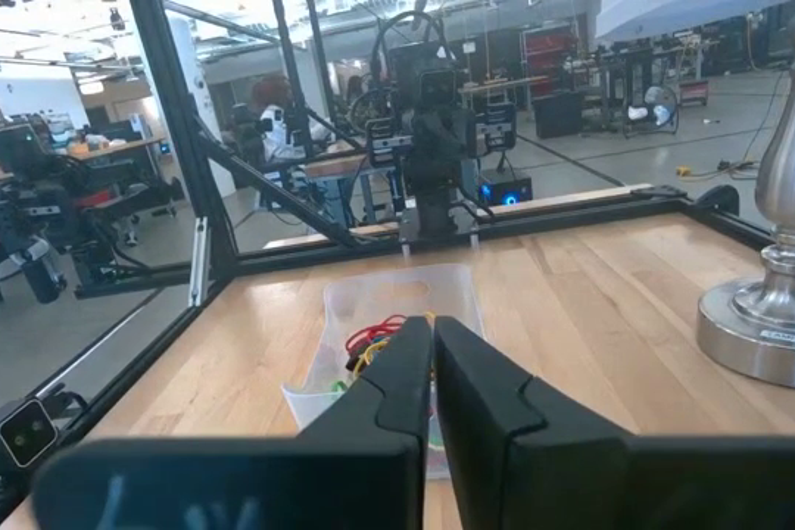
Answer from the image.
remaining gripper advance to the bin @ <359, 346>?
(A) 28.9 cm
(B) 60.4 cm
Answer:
(A)
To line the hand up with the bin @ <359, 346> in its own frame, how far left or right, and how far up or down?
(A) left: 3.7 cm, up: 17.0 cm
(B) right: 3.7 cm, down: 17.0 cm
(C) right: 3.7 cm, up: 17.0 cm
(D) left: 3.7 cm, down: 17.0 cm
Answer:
(D)
